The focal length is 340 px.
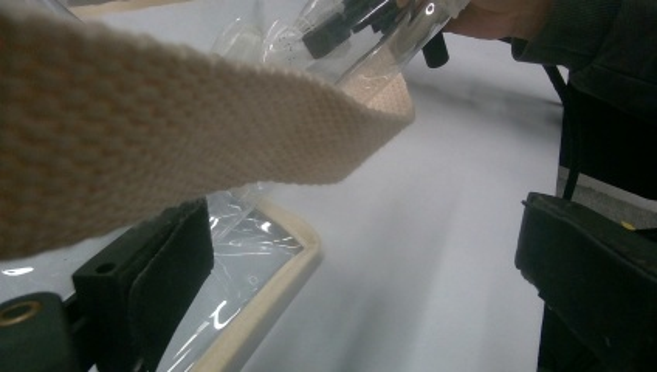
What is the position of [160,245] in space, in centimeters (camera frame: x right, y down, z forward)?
(-3.3, 1.2, 6.6)

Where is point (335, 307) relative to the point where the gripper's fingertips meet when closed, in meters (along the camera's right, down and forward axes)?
(-0.006, 0.052, 0.051)

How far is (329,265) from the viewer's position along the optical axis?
182mm

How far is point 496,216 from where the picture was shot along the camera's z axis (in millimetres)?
233

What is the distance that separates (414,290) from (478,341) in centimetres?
3.8

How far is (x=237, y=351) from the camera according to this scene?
0.134 meters

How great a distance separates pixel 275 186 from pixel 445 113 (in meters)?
0.200

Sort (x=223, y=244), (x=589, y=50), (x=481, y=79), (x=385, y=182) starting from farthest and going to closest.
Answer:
(x=481, y=79)
(x=589, y=50)
(x=385, y=182)
(x=223, y=244)

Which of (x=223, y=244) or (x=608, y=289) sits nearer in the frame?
(x=608, y=289)

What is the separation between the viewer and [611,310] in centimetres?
6.9

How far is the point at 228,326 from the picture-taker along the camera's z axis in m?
0.139

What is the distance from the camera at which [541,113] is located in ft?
1.200

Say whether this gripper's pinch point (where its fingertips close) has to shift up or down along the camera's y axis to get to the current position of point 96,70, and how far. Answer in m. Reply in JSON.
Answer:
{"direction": "up", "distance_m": 0.020}

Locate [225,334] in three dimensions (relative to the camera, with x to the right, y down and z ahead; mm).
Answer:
(-42, 60, 137)

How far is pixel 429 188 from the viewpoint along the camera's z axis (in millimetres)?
244

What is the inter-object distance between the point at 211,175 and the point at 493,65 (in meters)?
0.485

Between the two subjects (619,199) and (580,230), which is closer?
(580,230)

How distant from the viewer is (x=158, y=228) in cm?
6.8

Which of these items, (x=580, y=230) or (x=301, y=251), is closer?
(x=580, y=230)

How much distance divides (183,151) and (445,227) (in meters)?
0.194

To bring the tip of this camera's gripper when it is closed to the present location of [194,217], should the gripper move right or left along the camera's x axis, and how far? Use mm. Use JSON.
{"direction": "left", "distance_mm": 41}

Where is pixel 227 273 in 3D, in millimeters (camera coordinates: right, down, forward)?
(-50, 43, 165)

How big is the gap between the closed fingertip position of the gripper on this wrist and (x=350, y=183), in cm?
12.1

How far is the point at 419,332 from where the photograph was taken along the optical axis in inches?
6.41

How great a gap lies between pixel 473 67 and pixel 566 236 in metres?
0.417

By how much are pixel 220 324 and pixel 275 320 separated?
0.078ft

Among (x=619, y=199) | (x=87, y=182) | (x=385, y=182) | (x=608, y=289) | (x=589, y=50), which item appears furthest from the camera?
(x=619, y=199)
